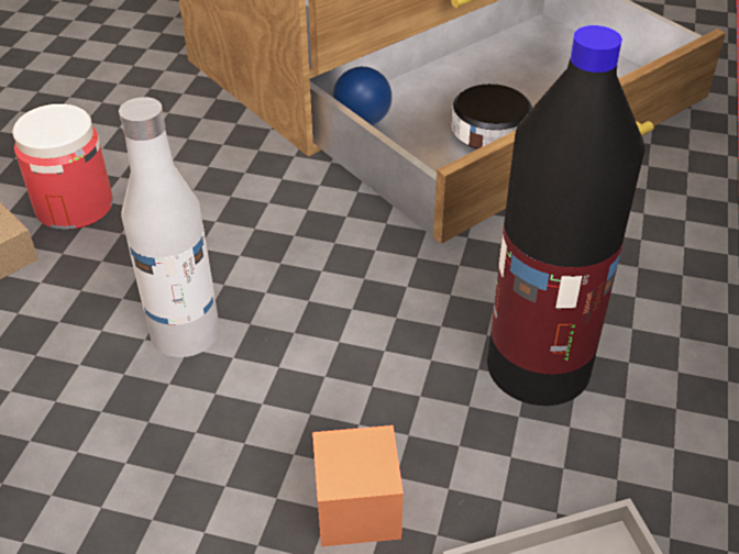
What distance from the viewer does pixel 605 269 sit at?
26.93 inches

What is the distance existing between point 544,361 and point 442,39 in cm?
52.8

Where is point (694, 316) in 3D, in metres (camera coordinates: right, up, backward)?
(0.291, -0.035, -0.851)

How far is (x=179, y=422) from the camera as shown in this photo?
0.767 meters

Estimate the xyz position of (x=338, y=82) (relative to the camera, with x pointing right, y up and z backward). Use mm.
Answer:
(-33, 206, -1015)

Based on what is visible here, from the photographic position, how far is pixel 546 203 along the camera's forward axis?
64.0 cm

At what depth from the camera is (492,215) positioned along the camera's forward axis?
3.124 ft

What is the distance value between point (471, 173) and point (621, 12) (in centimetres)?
39.0

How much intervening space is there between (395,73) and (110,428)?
21.83 inches

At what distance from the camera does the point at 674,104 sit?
1051 millimetres

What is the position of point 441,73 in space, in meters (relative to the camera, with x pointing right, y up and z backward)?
(0.085, 0.241, -1.126)

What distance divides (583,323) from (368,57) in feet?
1.586

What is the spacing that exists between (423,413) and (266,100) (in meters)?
0.437

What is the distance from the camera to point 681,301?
2.834 feet

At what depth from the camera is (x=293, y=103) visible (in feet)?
3.279

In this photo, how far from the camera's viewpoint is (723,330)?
2.748 ft

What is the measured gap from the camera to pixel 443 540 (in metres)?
0.689

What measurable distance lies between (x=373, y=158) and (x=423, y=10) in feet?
0.585
